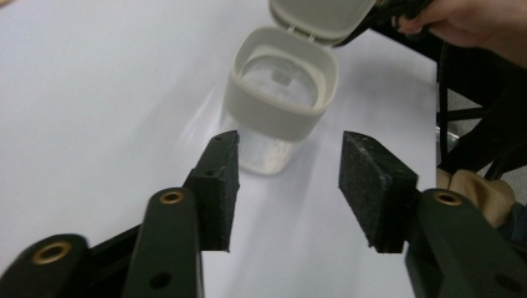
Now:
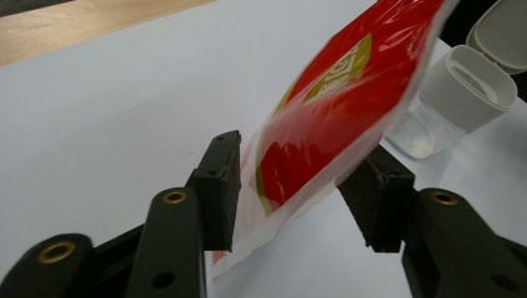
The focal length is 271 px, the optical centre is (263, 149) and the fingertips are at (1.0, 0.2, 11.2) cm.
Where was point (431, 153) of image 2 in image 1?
[282, 166]
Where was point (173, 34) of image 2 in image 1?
out of view
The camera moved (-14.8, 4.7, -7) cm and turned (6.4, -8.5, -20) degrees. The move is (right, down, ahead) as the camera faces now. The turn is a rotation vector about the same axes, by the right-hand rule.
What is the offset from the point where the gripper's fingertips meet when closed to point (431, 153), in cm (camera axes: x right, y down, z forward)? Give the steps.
In image 1: (282, 166)
Lens distortion: small
Without the rotation = (282, 166) rotated by (-6.4, 8.5, 20) degrees = (310, 210)
Shift in x = 310 - 431 = -121 px
Pixels from centre = 310 - 263 = 47 px
Depth = (focal length · move right - pixels from centre · move ahead) / shift = (271 · (-14.8) - 47 · (-7)) / (-121) = (-4010.8 - (-329)) / (-121) = -3681.8 / (-121) = 30.4 cm
Right of the camera ≈ 19.1 cm
Down from the camera ≈ 0.5 cm
From the fingertips = (right, down, depth) - fingertips = (19.1, 0.5, 30.4) - (1.0, 0.2, 11.2) = (18.1, 0.3, 19.2) cm
Would closing now pinch that exact spot? no
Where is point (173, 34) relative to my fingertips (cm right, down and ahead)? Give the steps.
In image 1: out of view, so can't triangulate
Depth by eye ≈ 30.6 cm
Right of the camera ≈ -10.3 cm
Down from the camera ≈ -13.1 cm
From the fingertips = (right, down, depth) - fingertips = (-10.3, -13.1, 30.6) - (1.0, 0.2, 11.2) = (-11.3, -13.3, 19.4) cm
Would closing now pinch that exact spot? no
